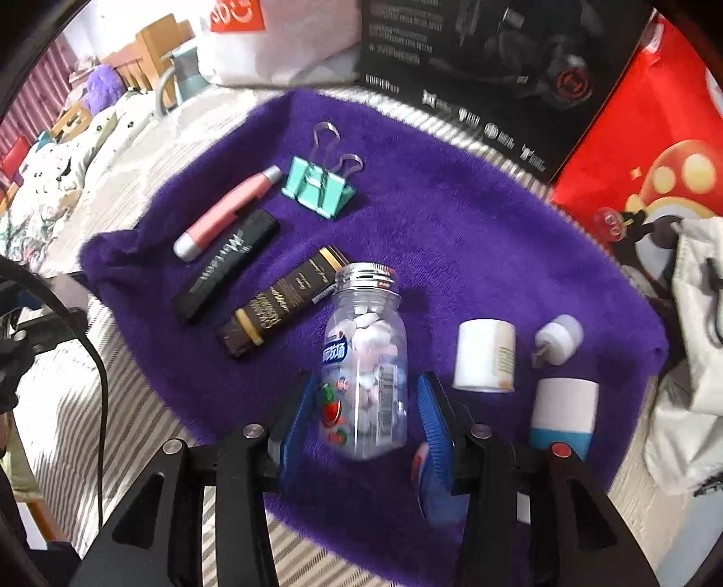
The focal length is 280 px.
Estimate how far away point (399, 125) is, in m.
0.153
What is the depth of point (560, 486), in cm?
4.8
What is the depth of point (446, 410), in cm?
8.6
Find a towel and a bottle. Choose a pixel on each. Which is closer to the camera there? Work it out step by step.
Towel: pixel (473, 245), depth ≈ 15.9 cm
Bottle: pixel (362, 400), depth ≈ 9.9 cm
Compare the depths: 9.9 < 15.9
Closer to the camera: bottle
